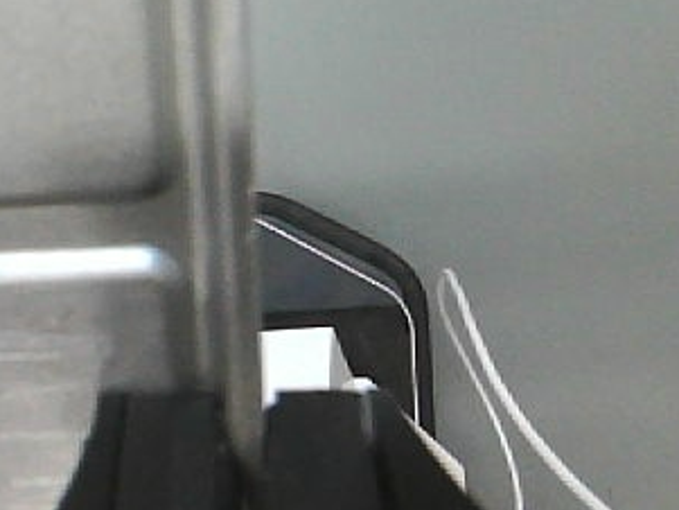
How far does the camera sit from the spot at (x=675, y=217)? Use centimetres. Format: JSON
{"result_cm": 98.1}

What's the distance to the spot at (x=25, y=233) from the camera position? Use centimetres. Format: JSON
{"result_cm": 12.6}

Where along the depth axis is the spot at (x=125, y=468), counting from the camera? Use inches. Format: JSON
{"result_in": 4.0}

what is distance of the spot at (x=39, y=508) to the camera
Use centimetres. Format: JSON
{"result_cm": 14.1}

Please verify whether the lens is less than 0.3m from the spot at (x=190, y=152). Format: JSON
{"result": true}

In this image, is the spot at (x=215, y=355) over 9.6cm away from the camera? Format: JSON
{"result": true}

